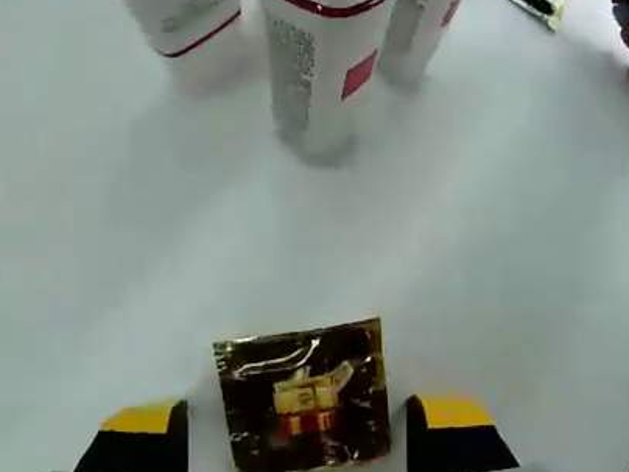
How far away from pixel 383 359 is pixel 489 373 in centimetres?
5.3

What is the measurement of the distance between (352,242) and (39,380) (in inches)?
6.51

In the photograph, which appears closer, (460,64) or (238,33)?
(238,33)

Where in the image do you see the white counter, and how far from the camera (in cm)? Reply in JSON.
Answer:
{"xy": [56, 248], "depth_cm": 12.3}

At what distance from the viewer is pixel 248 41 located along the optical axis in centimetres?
15.3

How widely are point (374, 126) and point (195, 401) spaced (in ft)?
0.463

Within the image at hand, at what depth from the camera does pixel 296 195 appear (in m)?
0.135

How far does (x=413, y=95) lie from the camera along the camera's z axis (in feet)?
0.493

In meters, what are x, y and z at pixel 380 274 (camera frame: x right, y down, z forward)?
(0.027, 0.015, 0.130)

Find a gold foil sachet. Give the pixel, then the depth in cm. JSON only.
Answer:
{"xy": [301, 396], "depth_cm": 11.3}

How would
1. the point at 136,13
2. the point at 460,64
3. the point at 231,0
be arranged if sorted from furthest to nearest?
the point at 460,64 > the point at 231,0 > the point at 136,13

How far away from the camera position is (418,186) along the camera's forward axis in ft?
0.458

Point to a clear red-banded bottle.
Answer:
(321, 14)

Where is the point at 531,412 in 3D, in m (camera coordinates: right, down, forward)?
(0.110, 0.084, 0.121)

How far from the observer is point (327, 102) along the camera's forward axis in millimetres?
99

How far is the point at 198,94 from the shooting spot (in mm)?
144

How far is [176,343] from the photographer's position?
0.119m

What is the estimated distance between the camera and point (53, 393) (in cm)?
10.8

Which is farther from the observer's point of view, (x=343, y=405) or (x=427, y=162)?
(x=427, y=162)
